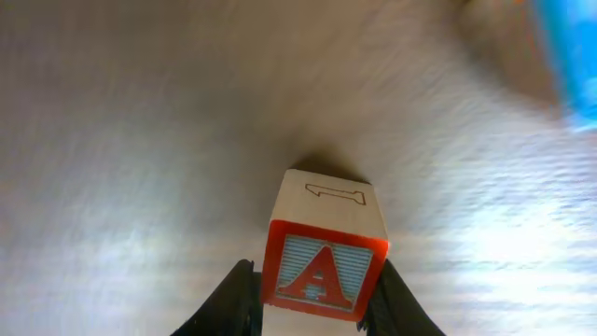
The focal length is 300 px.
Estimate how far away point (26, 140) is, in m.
0.107
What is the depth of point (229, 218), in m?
0.112
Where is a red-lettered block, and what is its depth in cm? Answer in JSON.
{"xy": [328, 245], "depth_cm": 7.3}
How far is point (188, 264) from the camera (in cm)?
12.4
